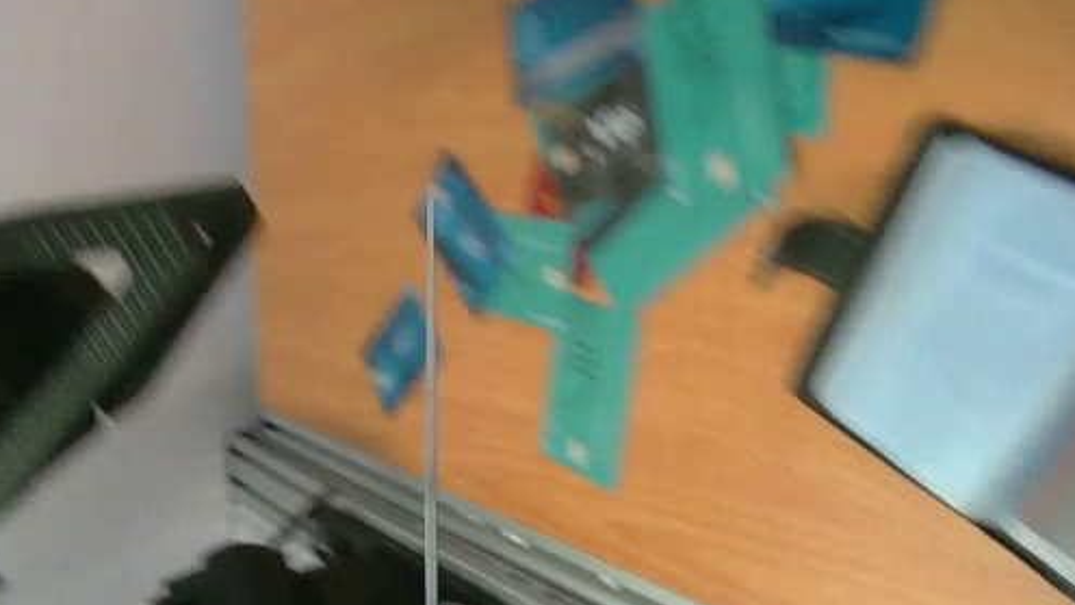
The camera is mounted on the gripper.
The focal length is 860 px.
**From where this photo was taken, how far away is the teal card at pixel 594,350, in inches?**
16 in

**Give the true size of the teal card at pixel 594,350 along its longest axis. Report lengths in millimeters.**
83 mm

